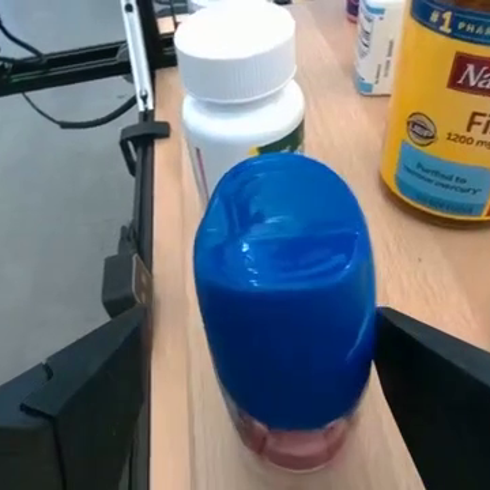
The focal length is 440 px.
The object referred to as the blue cap is roughly six centimetres long.
The real width of the blue cap is roughly three centimetres.
From where the picture was taken, the blue cap is about eight centimetres away.
